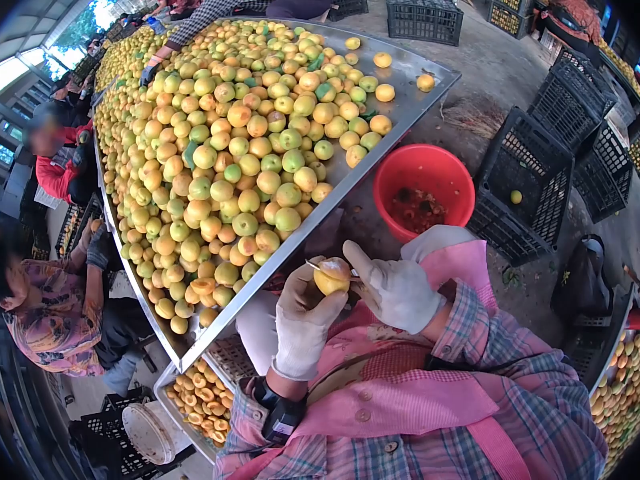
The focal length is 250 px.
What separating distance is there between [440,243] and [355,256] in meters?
0.220

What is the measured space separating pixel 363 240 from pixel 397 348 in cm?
55.1

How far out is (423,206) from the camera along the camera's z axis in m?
0.856

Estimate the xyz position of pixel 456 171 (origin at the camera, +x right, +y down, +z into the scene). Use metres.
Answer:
(0.407, -0.203, 0.631)

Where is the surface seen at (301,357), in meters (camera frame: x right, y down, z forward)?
(-0.021, 0.138, 0.264)

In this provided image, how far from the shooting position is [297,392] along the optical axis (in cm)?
27.0

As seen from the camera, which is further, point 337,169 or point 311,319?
point 337,169

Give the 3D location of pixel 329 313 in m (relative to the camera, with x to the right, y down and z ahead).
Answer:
(0.011, 0.081, 0.263)

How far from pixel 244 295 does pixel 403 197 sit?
2.257 feet

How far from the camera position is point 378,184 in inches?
26.02

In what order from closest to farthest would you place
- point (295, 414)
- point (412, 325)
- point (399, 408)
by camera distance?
point (399, 408), point (295, 414), point (412, 325)

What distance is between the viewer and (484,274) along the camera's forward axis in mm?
391

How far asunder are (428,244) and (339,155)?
278 mm

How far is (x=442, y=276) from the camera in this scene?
387 mm

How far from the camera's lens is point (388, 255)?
85.3cm

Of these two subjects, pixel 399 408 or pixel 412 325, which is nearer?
pixel 399 408

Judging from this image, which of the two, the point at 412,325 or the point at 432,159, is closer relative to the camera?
the point at 412,325

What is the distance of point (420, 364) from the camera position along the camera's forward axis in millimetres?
301

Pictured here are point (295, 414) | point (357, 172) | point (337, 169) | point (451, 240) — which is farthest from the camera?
point (337, 169)

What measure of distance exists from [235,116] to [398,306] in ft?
1.511

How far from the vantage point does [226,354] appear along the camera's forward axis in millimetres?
729

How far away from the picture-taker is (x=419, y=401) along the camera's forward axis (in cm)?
19.8

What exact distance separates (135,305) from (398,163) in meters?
0.955
